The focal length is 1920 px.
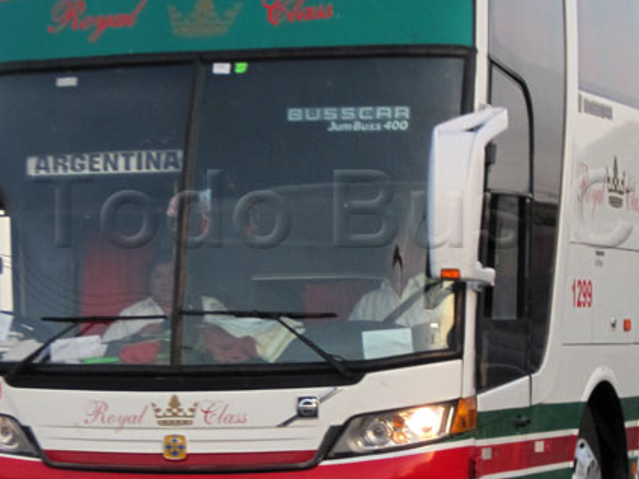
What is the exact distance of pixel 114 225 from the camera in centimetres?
876

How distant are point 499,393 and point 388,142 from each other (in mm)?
1284

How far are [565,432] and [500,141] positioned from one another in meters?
1.76

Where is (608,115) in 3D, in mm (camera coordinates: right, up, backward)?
(1626, 698, -10770)

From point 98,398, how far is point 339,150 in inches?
60.7

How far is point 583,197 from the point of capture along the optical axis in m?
10.3

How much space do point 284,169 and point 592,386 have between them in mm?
2638

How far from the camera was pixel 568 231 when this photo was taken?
1005 centimetres

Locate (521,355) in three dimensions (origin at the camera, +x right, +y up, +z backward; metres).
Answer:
(0.98, -0.56, -9.26)

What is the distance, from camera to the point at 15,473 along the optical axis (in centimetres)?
879

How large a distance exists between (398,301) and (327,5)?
149 centimetres

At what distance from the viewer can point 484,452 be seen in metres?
8.68

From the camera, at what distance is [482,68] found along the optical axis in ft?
28.7

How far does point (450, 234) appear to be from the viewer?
26.2ft

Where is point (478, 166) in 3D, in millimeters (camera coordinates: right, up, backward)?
(668, 305, -8067)

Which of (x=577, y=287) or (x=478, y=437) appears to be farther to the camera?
(x=577, y=287)

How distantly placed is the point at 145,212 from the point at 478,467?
1.89 metres

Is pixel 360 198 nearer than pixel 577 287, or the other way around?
pixel 360 198

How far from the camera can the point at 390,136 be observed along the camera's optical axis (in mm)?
8637

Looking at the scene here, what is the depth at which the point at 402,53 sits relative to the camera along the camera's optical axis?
346 inches
